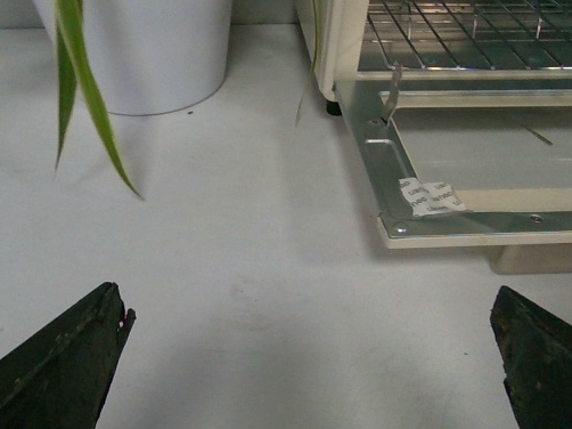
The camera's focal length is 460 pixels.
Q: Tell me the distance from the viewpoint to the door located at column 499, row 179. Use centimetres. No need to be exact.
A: 32 centimetres
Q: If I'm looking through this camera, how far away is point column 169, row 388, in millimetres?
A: 199 millimetres
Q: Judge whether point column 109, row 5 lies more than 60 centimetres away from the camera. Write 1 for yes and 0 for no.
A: 0
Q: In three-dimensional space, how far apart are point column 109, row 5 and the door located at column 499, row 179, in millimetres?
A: 284 millimetres
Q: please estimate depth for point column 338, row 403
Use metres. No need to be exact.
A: 0.20 metres
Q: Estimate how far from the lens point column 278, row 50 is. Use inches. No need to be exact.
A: 18 inches
